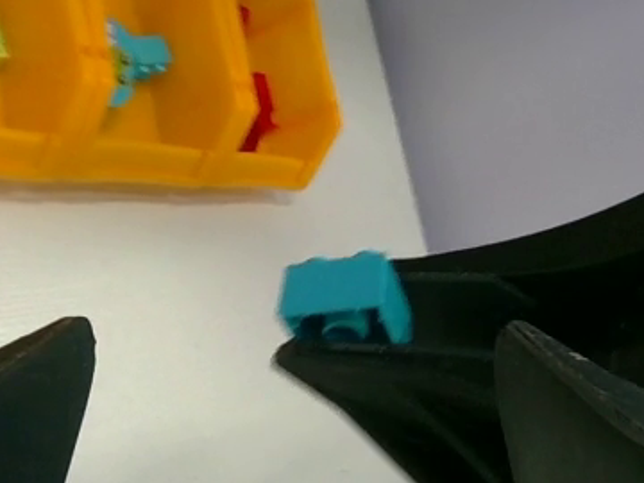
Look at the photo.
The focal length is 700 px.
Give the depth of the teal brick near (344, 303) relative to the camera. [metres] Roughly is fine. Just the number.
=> 0.20
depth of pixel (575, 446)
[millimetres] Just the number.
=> 102
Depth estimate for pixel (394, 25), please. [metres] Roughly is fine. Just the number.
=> 0.87
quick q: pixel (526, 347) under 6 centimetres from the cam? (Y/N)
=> N.
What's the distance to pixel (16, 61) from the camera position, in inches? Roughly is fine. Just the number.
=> 16
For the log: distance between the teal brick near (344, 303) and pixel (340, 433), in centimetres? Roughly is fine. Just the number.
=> 43
